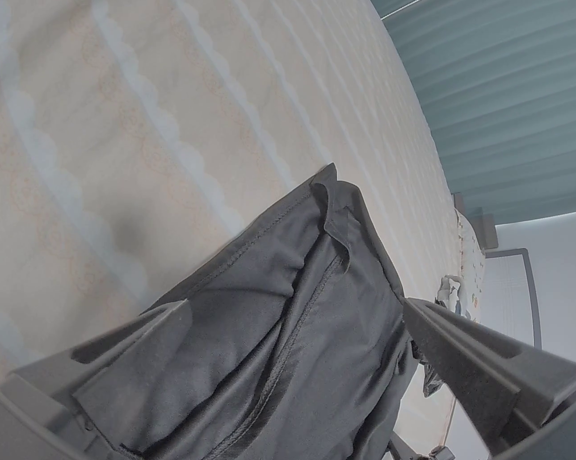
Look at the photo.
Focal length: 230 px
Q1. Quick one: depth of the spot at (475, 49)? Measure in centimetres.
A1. 79.7 centimetres

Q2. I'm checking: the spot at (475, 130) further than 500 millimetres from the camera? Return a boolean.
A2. true

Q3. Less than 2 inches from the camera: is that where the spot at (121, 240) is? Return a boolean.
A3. false

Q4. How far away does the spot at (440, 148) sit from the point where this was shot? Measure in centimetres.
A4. 132.1 centimetres

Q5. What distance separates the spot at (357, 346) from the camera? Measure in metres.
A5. 0.268 metres

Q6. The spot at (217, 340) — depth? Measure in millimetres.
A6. 145 millimetres

